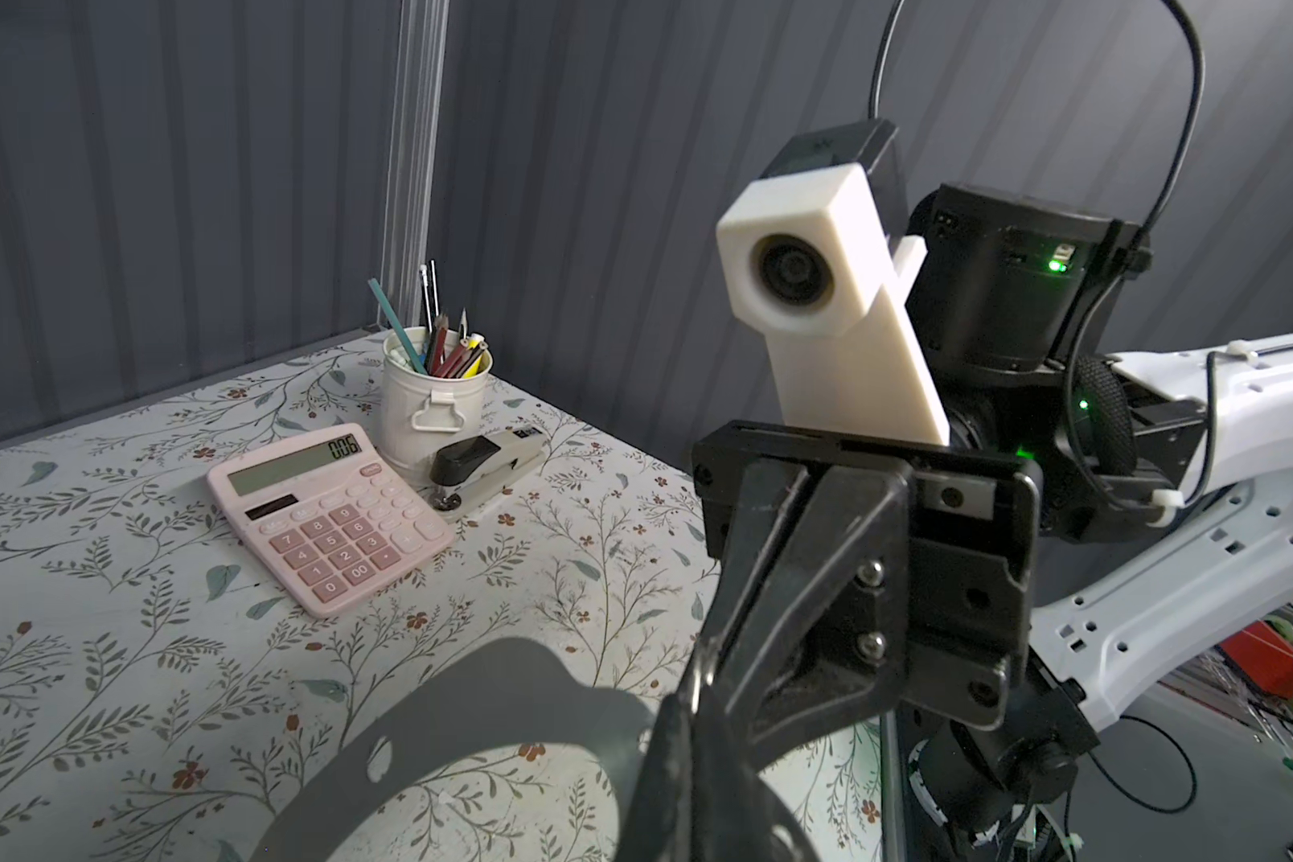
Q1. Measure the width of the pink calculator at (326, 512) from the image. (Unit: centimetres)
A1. Probably around 15.0 centimeters.

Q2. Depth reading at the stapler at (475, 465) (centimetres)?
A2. 49.1 centimeters, roughly.

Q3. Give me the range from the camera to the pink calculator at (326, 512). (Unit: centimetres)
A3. That's 43.3 centimeters.

